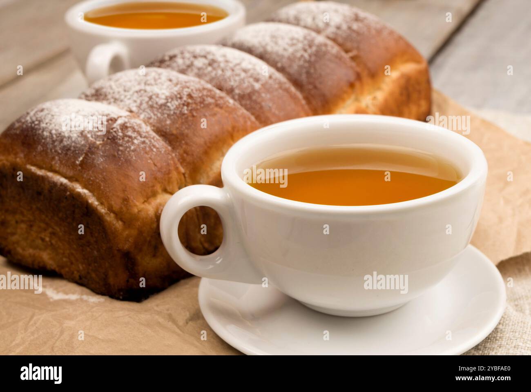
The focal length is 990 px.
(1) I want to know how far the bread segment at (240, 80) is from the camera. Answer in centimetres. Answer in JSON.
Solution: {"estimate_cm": 51.6}
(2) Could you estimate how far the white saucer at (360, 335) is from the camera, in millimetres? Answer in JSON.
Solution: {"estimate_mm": 400}
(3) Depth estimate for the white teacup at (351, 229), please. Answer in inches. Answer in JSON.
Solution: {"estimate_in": 14.7}
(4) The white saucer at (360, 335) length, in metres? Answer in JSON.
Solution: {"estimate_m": 0.121}
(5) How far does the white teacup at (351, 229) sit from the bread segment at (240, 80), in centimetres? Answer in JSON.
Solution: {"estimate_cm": 16.7}
